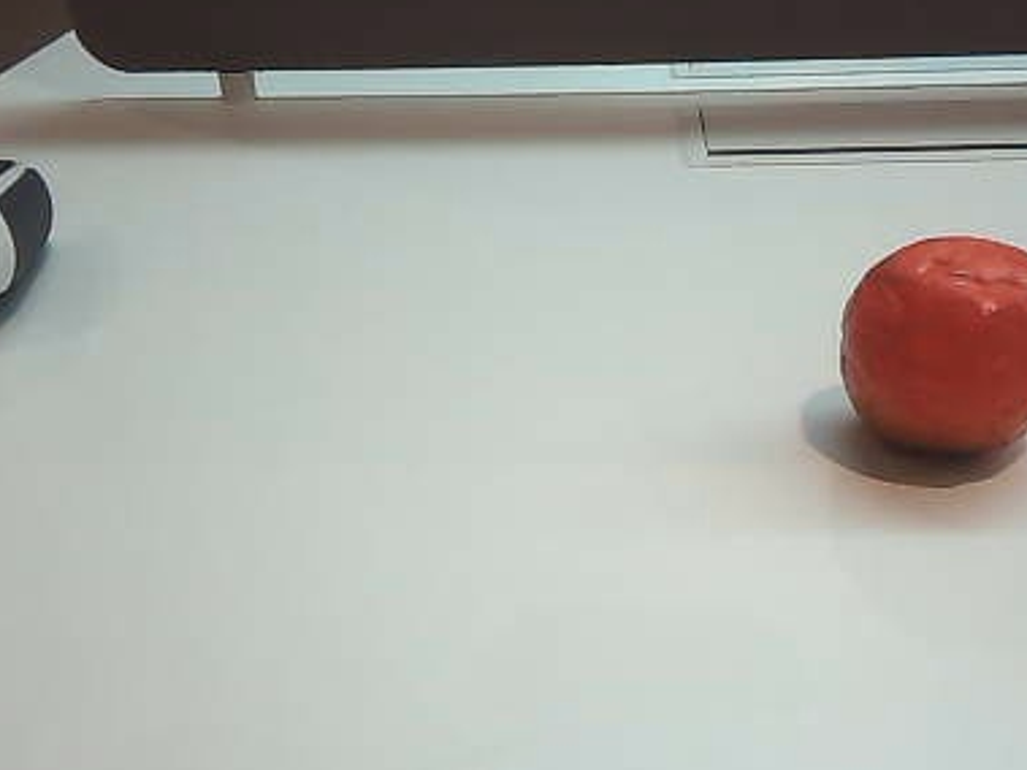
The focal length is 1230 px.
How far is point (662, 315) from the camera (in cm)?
53.6
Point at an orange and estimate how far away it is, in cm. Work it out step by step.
Pixel: (955, 345)
Edges: (955, 237), (955, 451)
Size in the image = 451 − 237 = 214 px
Real size ≈ 7.1 cm
Depth = focal length × real size ÷ size in the image = 1230 × 7.1 ÷ 214 = 40.8 cm
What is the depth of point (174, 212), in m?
0.664
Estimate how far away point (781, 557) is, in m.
0.382
